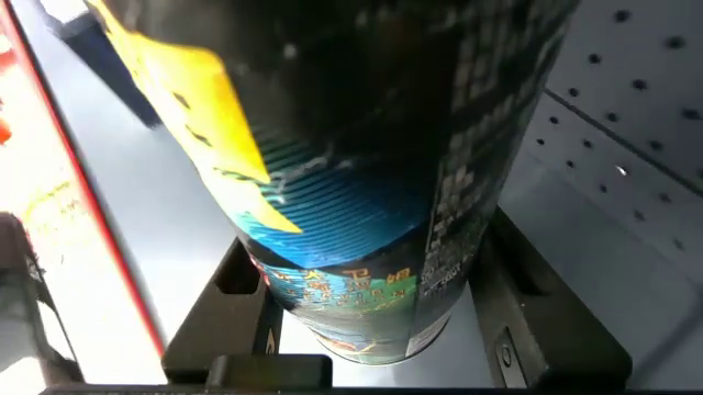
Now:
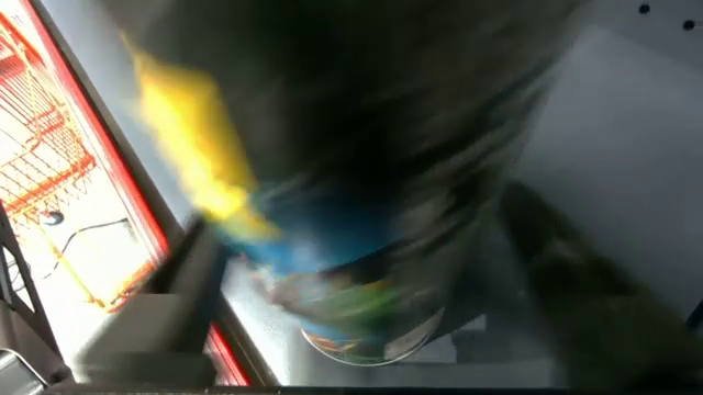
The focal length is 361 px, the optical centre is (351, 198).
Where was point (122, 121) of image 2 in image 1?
[131, 239]
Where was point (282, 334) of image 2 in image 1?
out of view
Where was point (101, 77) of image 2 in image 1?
[111, 186]
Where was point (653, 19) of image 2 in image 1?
[579, 172]
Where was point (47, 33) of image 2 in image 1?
[62, 129]
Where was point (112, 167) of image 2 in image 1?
[126, 291]
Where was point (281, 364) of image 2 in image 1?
out of view
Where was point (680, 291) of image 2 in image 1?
out of view
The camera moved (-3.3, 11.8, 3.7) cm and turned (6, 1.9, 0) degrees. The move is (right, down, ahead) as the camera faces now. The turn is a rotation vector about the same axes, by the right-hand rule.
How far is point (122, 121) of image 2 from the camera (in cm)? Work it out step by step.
Same point in image 1: (131, 239)
Lens distortion: small
Corrected for the turn = (131, 239) rotated by (-6, -1.9, 0) degrees = (110, 279)
Shift in y = 279 − 121 = 158 px
Pixels from centre = 279 − 198 = 81 px
Depth = (focal length × move down − pixels from centre × move ahead) / shift = (361 × 11.8 − 81 × 3.7) / 158 = (4259.8 − 299.7) / 158 = 3960.1 / 158 = 25.1 cm
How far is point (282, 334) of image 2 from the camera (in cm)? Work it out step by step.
Same point in image 1: out of view, so can't triangulate
Depth ≈ 16.0 cm
